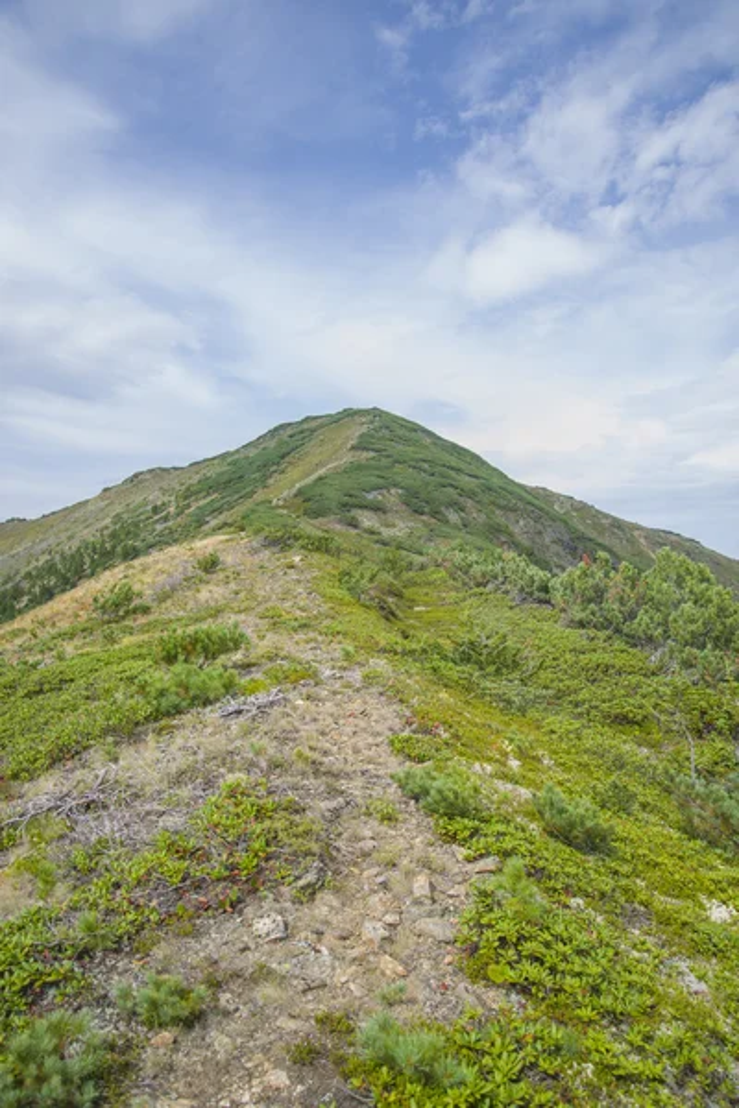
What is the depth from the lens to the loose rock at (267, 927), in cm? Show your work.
Edge pixels: (251, 927), (288, 927)
Actual size across the view ≈ 33.4 cm
Size in the image = 288 − 251 = 37 px
Focal length ≈ 590 px
Depth = focal length × actual size / size in the image = 590 × 33.4 / 37 = 532.6 cm
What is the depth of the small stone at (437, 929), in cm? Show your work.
Edge pixels: (415, 927), (454, 932)
Actual size across the view ≈ 36.7 cm
Size in the image = √((454 − 415)² + (932 − 927)²) = 39 px
Depth = focal length × actual size / size in the image = 590 × 36.7 / 39 = 555.2 cm
